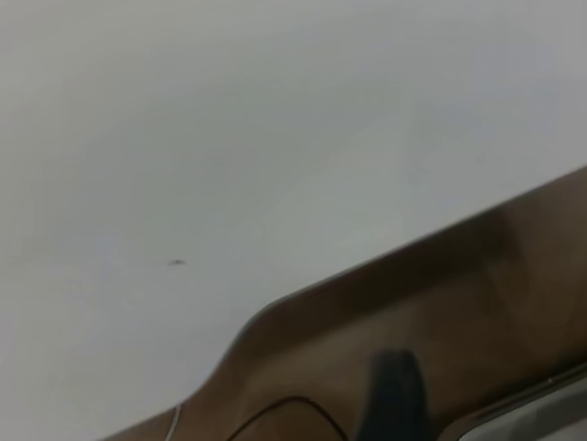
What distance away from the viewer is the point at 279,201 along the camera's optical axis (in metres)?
0.372

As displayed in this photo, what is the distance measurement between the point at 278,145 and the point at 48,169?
0.109m

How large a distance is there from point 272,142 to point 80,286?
0.367 feet

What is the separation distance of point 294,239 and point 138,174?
0.081 m

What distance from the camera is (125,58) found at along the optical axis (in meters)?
0.394

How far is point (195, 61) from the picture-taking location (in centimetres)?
39.3

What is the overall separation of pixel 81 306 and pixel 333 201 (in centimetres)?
12.5

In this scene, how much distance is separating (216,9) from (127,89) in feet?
0.199

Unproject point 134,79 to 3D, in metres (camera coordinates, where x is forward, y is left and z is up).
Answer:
(0.391, 0.078, 0.070)

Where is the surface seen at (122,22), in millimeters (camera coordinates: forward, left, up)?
(399, 85, 99)

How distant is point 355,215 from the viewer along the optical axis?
1.212 ft

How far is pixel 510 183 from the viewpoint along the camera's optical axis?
0.372 metres

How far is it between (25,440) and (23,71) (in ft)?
0.573

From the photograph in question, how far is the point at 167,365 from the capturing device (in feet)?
1.158

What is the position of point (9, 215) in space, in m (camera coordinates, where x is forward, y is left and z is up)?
(0.373, 0.132, 0.002)

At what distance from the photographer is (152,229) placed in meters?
0.370

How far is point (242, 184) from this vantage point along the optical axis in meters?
0.375

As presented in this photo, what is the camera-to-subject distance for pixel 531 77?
0.386 meters
